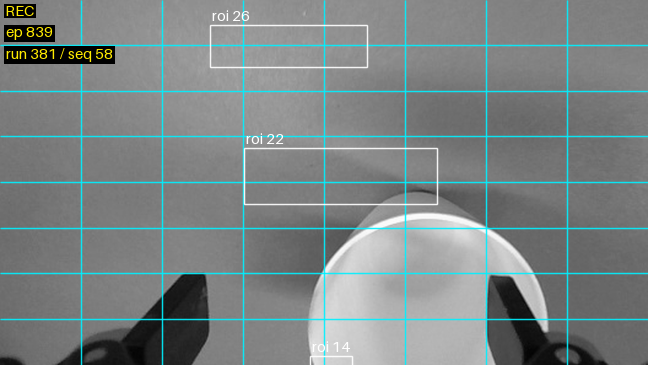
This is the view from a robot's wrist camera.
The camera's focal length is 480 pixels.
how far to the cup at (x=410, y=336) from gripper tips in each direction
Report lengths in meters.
right 0.025 / down 0.033 / forward 0.037
